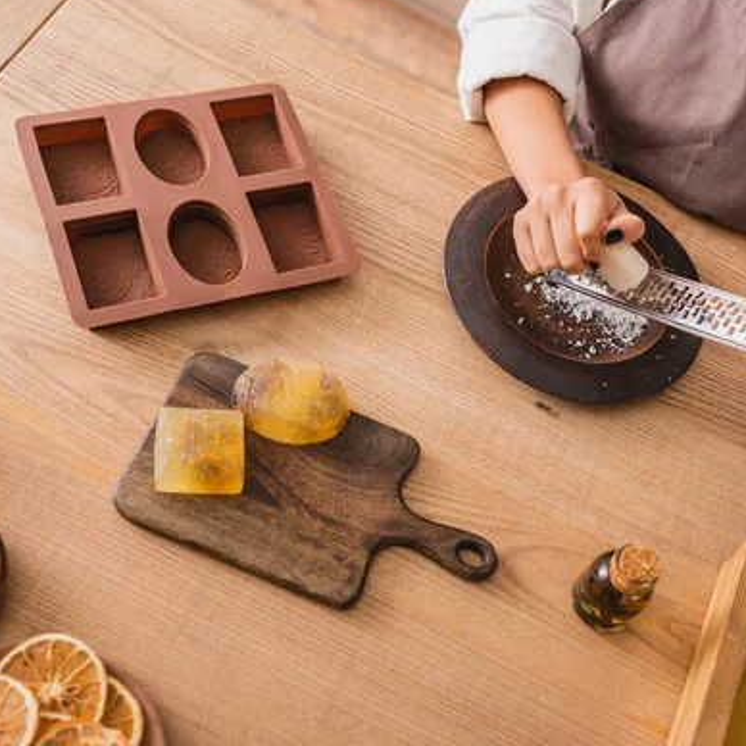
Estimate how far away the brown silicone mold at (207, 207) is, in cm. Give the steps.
Edges: (44, 231), (324, 175)
Actual size ≈ 30.7 cm
Size in the image = √((324 - 44)² + (231 - 175)²) = 286 px
Focal length ≈ 910 px
Distance from the camera = focal length × actual size / size in the image = 910 × 30.7 / 286 = 97.7 cm
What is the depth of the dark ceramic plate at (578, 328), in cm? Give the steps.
Edges: (443, 277), (698, 277)
Actual size ≈ 28.0 cm
Size in the image = 698 - 443 = 255 px
Distance from the camera = focal length × actual size / size in the image = 910 × 28.0 / 255 = 99.9 cm
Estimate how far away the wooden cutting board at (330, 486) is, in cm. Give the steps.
Edges: (151, 426), (494, 573)
Actual size ≈ 35.3 cm
Size in the image = √((494 - 151)² + (573 - 426)²) = 373 px
Distance from the camera = focal length × actual size / size in the image = 910 × 35.3 / 373 = 86.1 cm
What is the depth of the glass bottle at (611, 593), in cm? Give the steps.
Edges: (572, 587), (656, 587)
Actual size ≈ 7.5 cm
Size in the image = 656 - 572 = 84 px
Distance from the camera = focal length × actual size / size in the image = 910 × 7.5 / 84 = 81.2 cm
